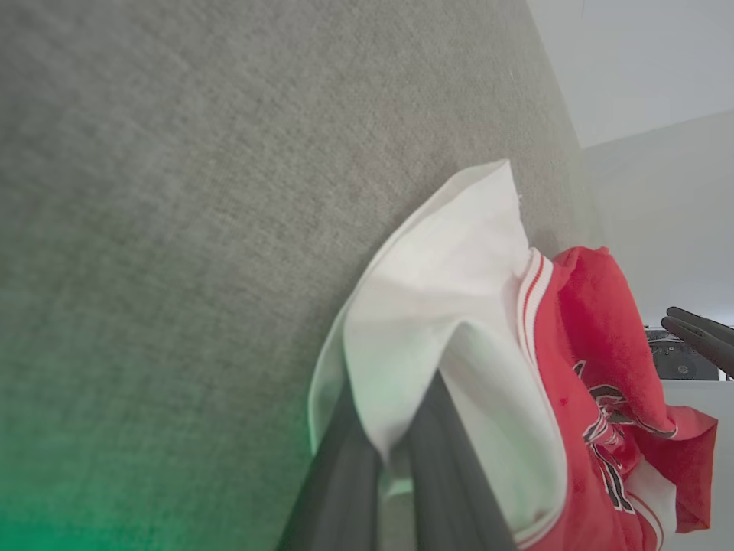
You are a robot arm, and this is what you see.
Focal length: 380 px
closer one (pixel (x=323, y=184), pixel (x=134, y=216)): Pixel (x=134, y=216)
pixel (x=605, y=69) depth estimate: 529 millimetres
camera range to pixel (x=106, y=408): 58 millimetres
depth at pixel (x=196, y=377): 65 millimetres
